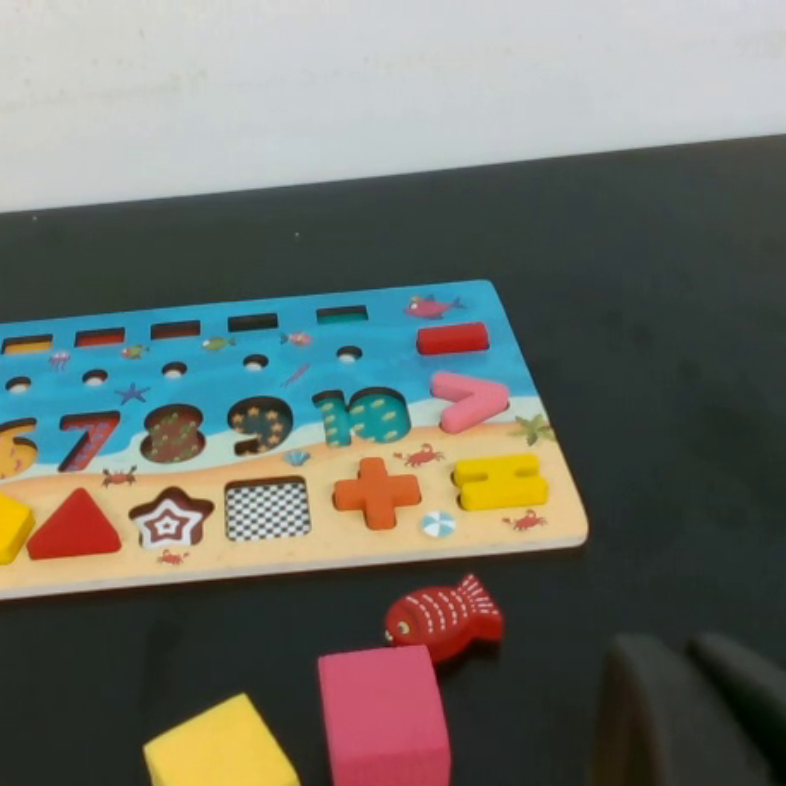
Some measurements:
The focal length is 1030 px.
Q: How long is the red fish in actual size (millimetres)? Answer in JSON.
A: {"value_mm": 45}
Q: Between the pink cube at (384, 732) and the red fish at (446, 619), how far is it (millimetres)? Answer in JSON.
A: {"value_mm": 79}
Q: Give me the depth of the pink cube. Use millimetres. Answer in JSON.
A: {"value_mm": 336}
Q: Edge to edge, how wide is the red fish (millimetres)? Answer in JSON.
A: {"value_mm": 29}
